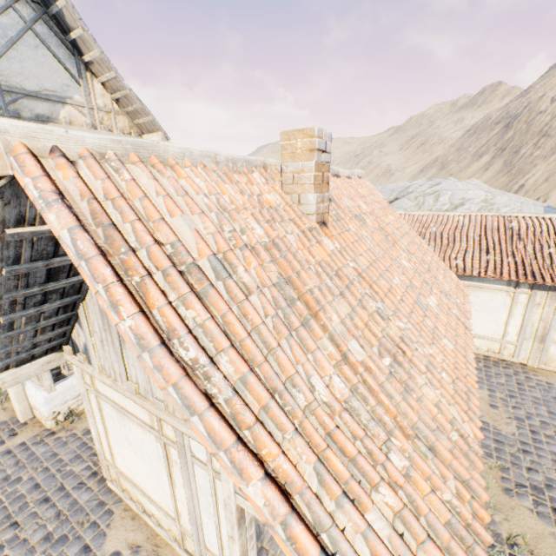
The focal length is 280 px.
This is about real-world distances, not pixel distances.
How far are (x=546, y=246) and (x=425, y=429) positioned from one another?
386 inches

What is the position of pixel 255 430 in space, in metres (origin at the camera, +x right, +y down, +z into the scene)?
(-0.13, 0.87, 1.58)

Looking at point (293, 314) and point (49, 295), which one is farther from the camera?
point (49, 295)

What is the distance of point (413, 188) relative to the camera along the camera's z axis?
23422 mm

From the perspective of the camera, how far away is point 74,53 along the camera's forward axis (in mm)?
6438

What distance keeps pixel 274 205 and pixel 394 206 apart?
19844 millimetres

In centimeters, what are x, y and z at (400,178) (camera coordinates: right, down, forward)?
(3038, -2476, 6919)

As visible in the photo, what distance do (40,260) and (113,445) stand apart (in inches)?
156

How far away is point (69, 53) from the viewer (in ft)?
21.0

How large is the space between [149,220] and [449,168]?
2626 inches

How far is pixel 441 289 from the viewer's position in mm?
5887

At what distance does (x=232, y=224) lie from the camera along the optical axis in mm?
2684

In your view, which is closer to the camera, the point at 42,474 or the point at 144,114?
the point at 42,474

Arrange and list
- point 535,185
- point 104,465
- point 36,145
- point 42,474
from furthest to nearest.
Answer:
1. point 535,185
2. point 42,474
3. point 104,465
4. point 36,145

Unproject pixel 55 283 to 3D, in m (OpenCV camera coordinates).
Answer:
(-2.48, 0.06, 3.10)

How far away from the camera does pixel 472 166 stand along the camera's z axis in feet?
158

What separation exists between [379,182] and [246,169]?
79.5 m

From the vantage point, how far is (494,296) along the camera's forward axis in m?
9.06

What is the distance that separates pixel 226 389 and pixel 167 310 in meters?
0.58

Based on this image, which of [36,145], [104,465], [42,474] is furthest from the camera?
[42,474]

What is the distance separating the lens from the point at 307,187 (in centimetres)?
370

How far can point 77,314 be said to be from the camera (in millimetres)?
3902

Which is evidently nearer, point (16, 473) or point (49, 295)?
point (49, 295)
